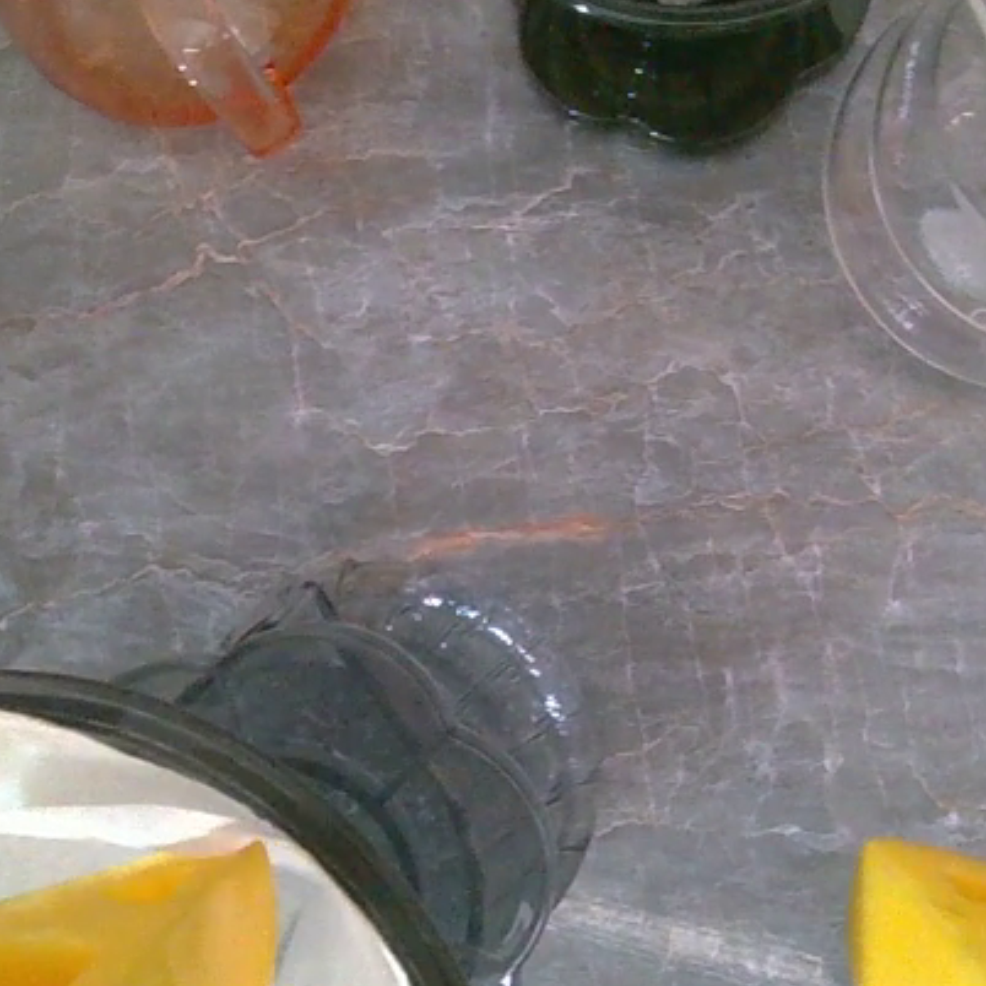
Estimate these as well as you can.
- Looking at this photo, which direction (right or left) should the gripper shift to line up with the orange dripper located at x=170, y=20?
Options: left | right
- left
- Horizontal direction for moving the dark green dripper located at x=678, y=20 to the orange dripper located at x=170, y=20? (left/right)
Options: right | left
- left
- In the camera frame, which vertical direction should the end effector take to move away from the dark green dripper located at x=678, y=20: up or down?
Options: up | down
- down
